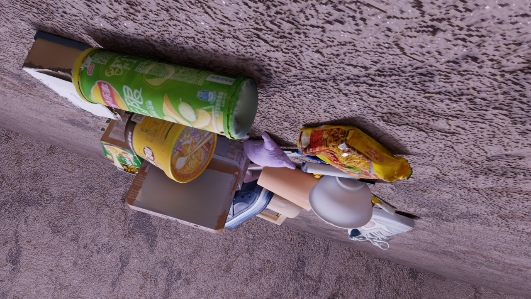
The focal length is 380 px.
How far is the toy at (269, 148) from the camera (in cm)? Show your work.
Opposite edges: (262, 134), (294, 168)
Physical size ~ 8.3 cm
Size in pixels = sqrt((294 - 262)**2 + (168 - 134)**2) = 47 px
Distance from the camera = focal length * physical size / size in pixels = 380 * 8.3 / 47 = 67.1 cm
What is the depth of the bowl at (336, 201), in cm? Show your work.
Opposite edges: (308, 201), (372, 202)
Physical size ~ 11.1 cm
Size in pixels = sqrt((372 - 308)**2 + (202 - 201)**2) = 64 px
Distance from the camera = focal length * physical size / size in pixels = 380 * 11.1 / 64 = 65.9 cm
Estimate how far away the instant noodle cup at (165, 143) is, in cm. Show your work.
Opposite edges: (124, 133), (212, 156)
Physical size ~ 15.3 cm
Size in pixels = sqrt((212 - 124)**2 + (156 - 133)**2) = 91 px
Distance from the camera = focal length * physical size / size in pixels = 380 * 15.3 / 91 = 63.9 cm
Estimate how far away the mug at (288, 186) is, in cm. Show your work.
Opposite edges: (257, 179), (311, 207)
Physical size ~ 12.5 cm
Size in pixels = sqrt((311 - 257)**2 + (207 - 179)**2) = 61 px
Distance from the camera = focal length * physical size / size in pixels = 380 * 12.5 / 61 = 77.9 cm
